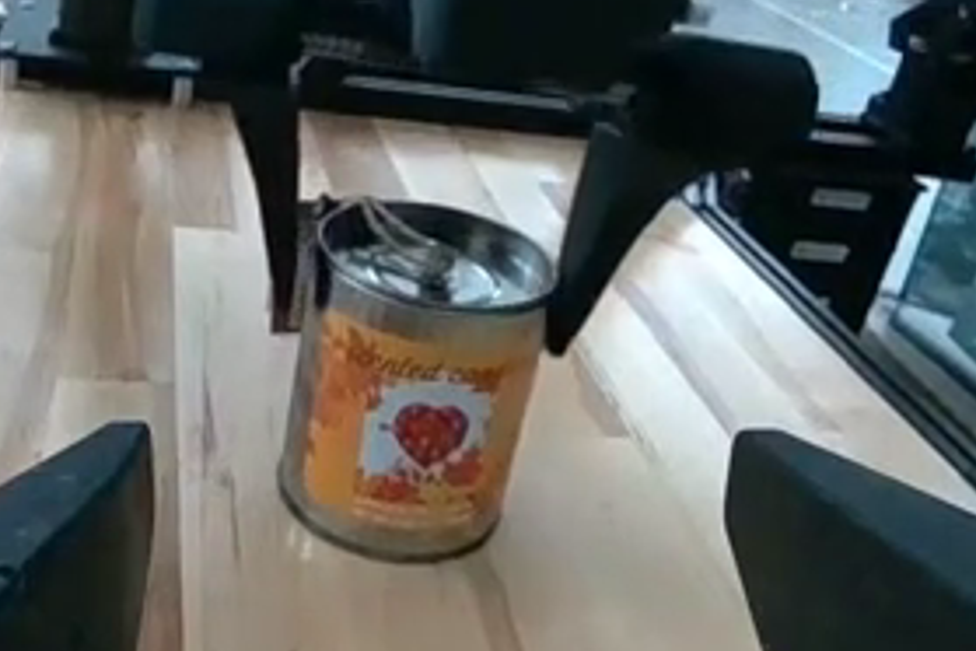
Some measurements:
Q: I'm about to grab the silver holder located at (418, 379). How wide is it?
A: 7.4 centimeters
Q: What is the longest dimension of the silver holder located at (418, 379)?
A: 11.4 centimeters
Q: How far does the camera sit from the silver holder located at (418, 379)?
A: 33.3 centimeters
